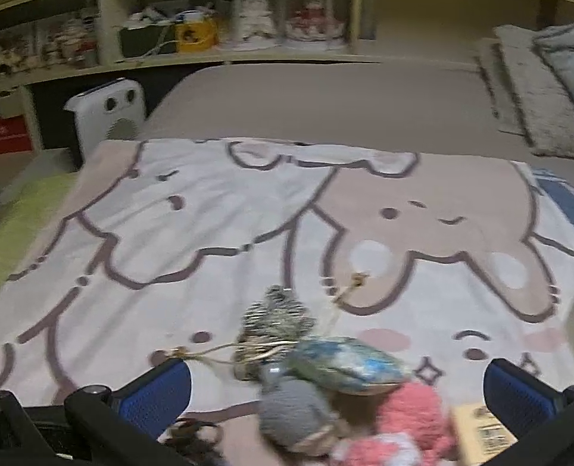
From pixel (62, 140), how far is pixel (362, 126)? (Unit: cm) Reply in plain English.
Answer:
distance from pixel (62, 140) to pixel (362, 126) is roughly 100.3 centimetres
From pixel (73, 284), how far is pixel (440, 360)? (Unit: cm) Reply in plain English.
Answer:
distance from pixel (73, 284) to pixel (440, 360) is roughly 38.0 centimetres
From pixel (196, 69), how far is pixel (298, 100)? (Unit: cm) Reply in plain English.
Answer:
distance from pixel (196, 69) to pixel (298, 100) is roughly 42.4 centimetres
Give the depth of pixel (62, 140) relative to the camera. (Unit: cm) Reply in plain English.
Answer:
Looking through the camera, pixel (62, 140) is about 129.3 centimetres away.
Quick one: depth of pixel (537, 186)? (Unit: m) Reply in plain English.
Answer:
The depth of pixel (537, 186) is 0.605 metres.
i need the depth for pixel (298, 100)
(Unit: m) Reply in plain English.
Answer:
Relative to the camera, pixel (298, 100) sits at a depth of 0.903 metres.
